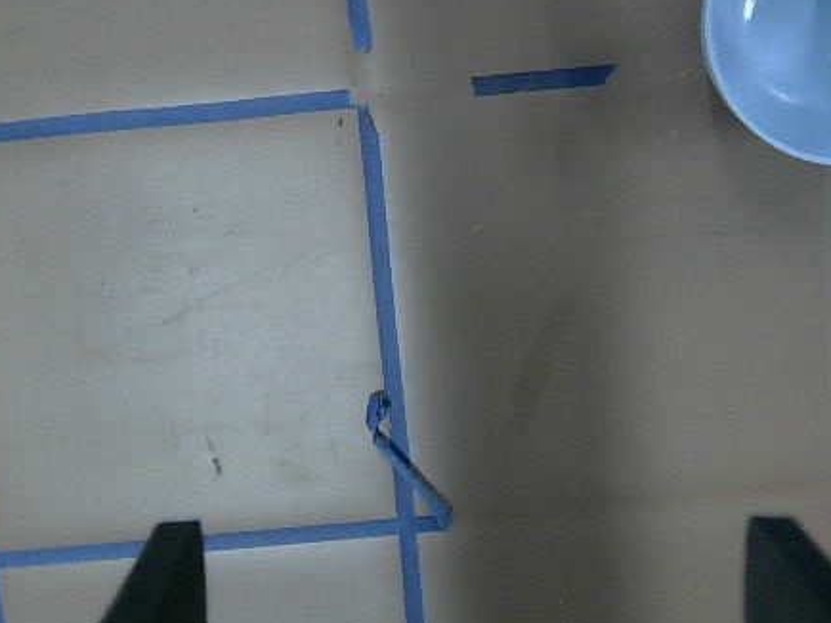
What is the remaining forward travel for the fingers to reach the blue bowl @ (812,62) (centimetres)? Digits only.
29.8
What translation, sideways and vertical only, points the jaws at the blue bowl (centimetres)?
19.0 to the right / 10.1 up
